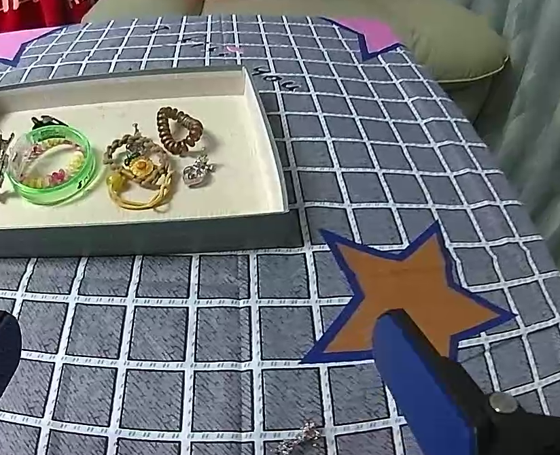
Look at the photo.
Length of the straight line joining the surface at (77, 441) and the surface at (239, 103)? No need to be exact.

344mm.

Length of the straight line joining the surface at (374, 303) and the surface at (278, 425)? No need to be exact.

103mm.

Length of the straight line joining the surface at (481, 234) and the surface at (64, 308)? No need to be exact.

326mm.

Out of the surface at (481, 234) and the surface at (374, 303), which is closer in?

The surface at (374, 303).

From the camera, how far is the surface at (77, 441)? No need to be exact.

187mm.

